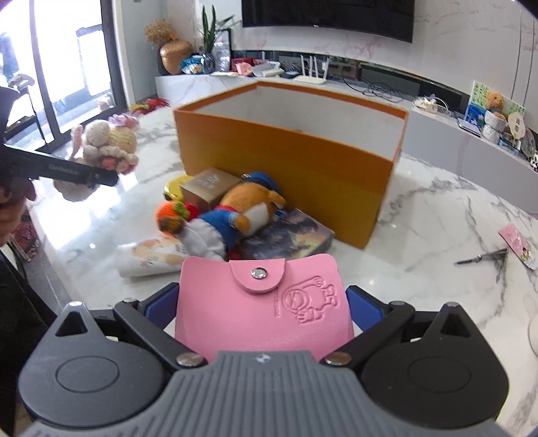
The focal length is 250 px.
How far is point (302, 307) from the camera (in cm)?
12.1
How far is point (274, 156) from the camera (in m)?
0.264
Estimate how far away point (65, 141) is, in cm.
176.8
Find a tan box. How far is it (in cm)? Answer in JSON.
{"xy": [208, 187], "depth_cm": 29.1}
